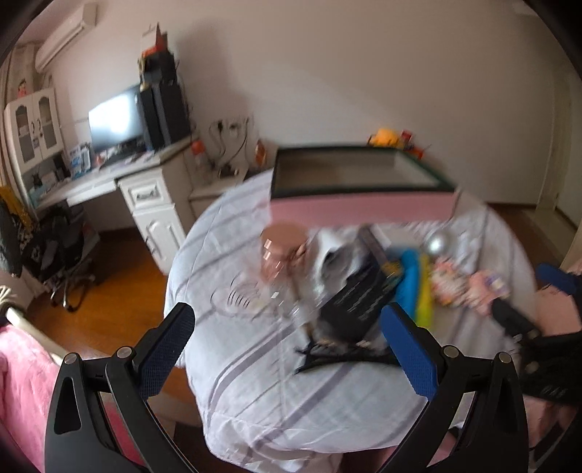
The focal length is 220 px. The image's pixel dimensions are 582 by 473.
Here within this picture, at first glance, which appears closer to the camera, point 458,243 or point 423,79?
point 458,243

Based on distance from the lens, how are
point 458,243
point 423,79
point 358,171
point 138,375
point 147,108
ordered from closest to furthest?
point 138,375 < point 458,243 < point 358,171 < point 147,108 < point 423,79

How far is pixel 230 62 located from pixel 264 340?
57.06 inches

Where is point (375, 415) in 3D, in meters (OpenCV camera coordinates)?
(0.063, 0.123, 0.111)

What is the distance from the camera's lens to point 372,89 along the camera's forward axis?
1104 mm

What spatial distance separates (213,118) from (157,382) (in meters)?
1.48

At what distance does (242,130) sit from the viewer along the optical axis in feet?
4.17

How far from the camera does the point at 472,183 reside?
1431 millimetres

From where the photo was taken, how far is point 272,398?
5.28 inches

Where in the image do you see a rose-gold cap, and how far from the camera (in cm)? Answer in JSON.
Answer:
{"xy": [282, 239], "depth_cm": 21.5}

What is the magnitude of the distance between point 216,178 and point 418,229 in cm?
121.6

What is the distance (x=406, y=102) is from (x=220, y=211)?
1474 millimetres

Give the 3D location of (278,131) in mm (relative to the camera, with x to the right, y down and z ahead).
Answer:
(-46, -674, 1293)

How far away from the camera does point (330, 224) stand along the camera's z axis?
0.30 meters

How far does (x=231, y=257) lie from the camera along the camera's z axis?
10.35 inches

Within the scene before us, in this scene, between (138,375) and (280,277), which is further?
(280,277)

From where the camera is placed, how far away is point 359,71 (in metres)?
1.04

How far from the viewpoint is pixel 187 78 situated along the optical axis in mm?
1039

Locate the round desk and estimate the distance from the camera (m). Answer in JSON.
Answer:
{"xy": [254, 400], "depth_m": 0.135}
